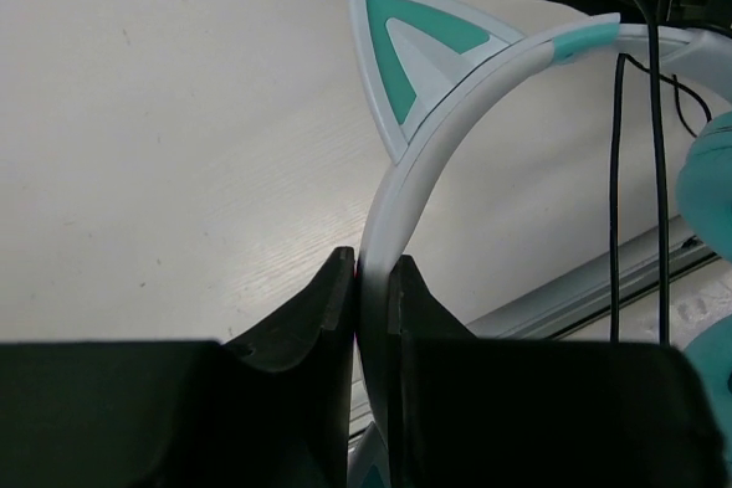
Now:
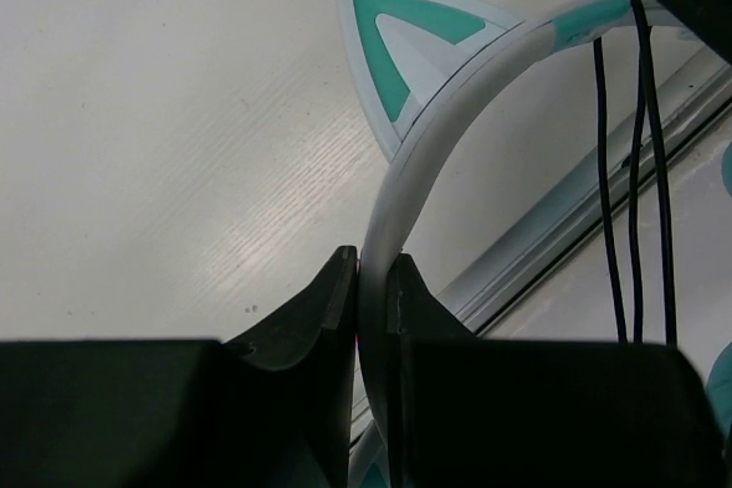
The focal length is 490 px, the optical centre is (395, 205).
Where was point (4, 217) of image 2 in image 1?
[187, 146]
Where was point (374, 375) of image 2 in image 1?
on the gripper
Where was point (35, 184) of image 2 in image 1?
[219, 128]
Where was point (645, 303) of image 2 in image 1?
hidden
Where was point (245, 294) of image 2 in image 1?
hidden
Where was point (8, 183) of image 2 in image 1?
[200, 122]
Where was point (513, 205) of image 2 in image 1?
[586, 248]
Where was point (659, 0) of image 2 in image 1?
moved
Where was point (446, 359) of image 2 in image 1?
on the gripper
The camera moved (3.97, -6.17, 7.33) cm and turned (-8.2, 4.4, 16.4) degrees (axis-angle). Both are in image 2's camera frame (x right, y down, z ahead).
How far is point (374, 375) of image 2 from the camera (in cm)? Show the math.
Same point in image 1: it moves with the camera, so can't triangulate
Depth ≈ 4.3 cm
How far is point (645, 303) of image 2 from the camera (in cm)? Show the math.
Same point in image 1: hidden, so can't triangulate
Depth ≈ 32.4 cm
